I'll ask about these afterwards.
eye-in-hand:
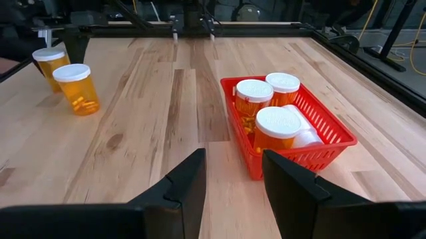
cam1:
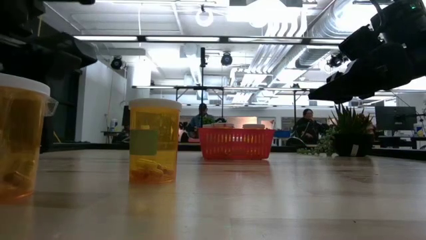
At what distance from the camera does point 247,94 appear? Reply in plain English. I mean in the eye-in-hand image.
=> It's about 256 millimetres away.
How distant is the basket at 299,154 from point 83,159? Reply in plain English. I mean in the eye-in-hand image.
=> Roughly 246 millimetres.
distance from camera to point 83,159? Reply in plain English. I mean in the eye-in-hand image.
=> Approximately 258 millimetres.
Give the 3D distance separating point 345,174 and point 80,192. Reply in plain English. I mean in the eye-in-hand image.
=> The distance is about 294 millimetres.
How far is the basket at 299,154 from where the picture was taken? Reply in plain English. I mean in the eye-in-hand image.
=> Roughly 208 millimetres from the viewpoint.
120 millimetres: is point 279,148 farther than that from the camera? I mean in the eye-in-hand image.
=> yes
